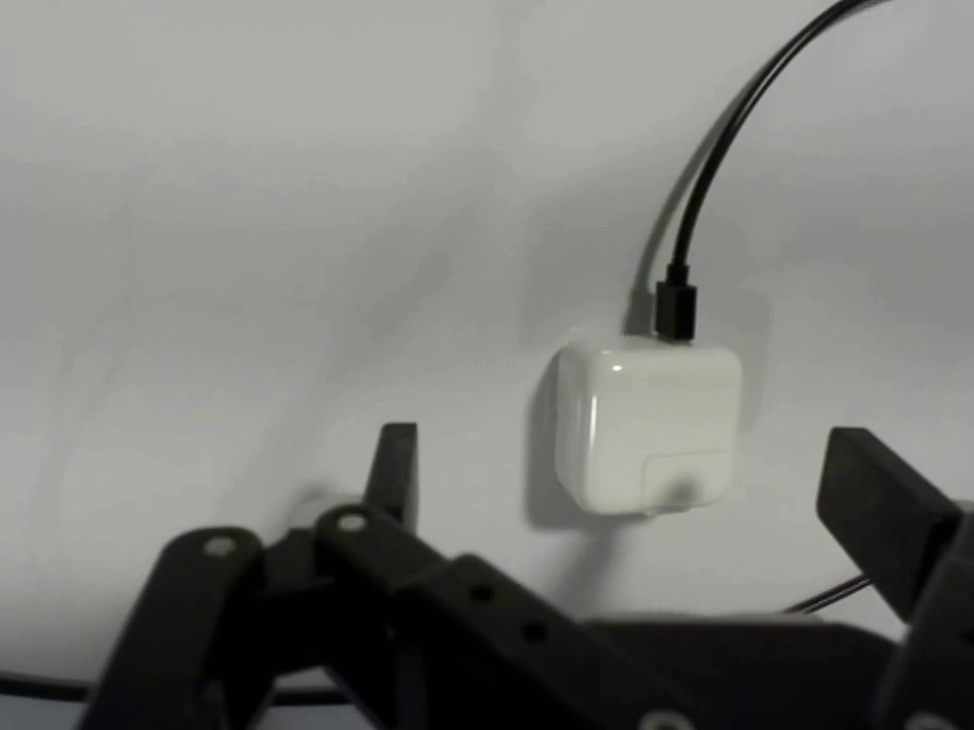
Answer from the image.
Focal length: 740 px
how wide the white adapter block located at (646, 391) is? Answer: 5.0 centimeters.
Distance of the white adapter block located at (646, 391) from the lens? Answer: 20.0 centimeters.
